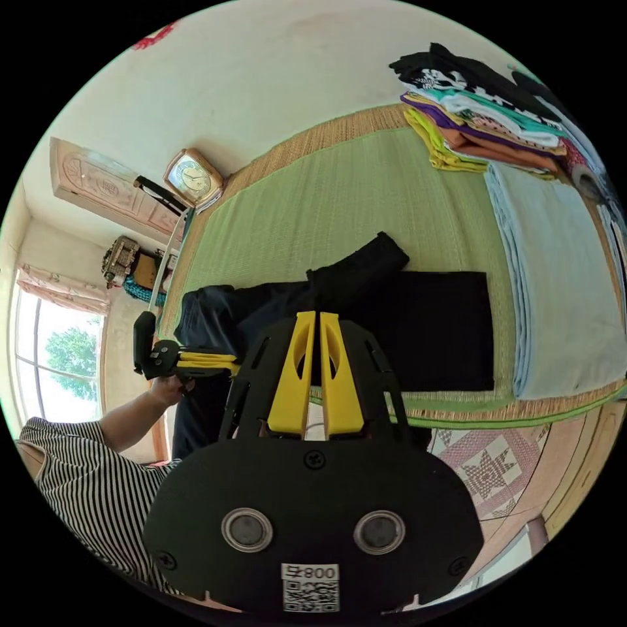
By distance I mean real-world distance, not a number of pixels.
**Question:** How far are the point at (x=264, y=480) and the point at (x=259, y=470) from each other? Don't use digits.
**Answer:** Three millimetres

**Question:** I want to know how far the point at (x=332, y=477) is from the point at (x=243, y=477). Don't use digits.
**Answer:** Twenty-six millimetres

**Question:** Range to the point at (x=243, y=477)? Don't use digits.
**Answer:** Thirty-nine millimetres

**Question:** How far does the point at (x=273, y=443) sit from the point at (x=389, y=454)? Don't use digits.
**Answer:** Thirty-six millimetres

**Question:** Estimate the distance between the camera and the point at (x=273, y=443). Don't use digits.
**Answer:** Forty-eight millimetres

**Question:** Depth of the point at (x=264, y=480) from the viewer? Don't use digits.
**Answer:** Thirty-nine millimetres

